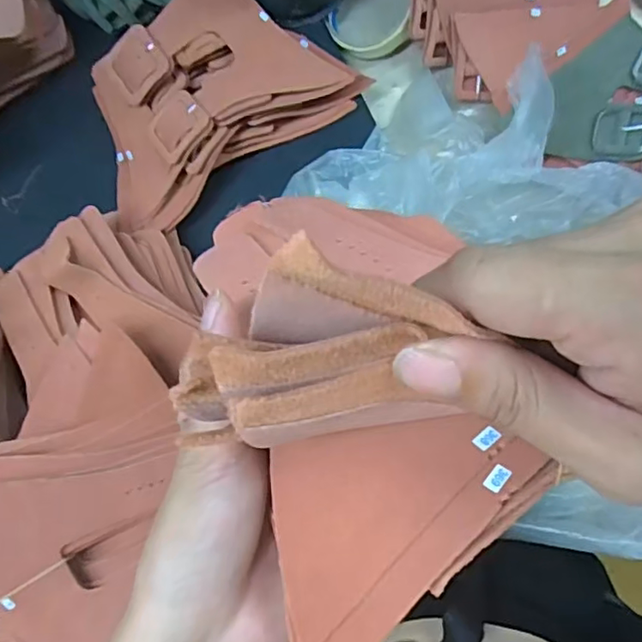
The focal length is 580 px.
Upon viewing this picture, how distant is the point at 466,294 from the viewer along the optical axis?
0.135 meters

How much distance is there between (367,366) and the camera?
0.143m

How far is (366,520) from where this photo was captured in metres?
0.181

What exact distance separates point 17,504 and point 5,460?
2.7 cm

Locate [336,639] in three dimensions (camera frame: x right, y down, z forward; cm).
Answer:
(0.4, 9.2, 17.1)

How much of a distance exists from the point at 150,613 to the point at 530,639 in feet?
0.813

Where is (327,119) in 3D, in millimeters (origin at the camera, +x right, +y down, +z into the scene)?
(6, -179, 511)

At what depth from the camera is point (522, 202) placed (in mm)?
465

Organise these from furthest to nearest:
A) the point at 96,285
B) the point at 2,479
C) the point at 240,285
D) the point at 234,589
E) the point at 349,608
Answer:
the point at 96,285, the point at 2,479, the point at 240,285, the point at 234,589, the point at 349,608

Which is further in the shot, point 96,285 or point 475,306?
point 96,285

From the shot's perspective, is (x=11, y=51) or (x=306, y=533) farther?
(x=11, y=51)

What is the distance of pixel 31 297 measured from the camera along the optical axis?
45.1cm

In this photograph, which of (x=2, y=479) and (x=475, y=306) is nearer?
(x=475, y=306)

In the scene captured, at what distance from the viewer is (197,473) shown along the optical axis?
190mm

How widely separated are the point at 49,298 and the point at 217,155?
178 millimetres

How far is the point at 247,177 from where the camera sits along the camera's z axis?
51.8 cm

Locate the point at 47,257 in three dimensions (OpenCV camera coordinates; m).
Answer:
(-0.216, -0.051, 0.455)

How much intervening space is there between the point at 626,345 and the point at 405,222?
0.552ft

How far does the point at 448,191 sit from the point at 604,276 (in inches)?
10.44

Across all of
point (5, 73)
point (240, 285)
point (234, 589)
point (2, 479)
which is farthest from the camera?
point (5, 73)

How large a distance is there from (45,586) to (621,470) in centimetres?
33.3

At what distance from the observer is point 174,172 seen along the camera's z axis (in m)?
0.484

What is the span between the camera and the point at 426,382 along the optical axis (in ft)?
0.467
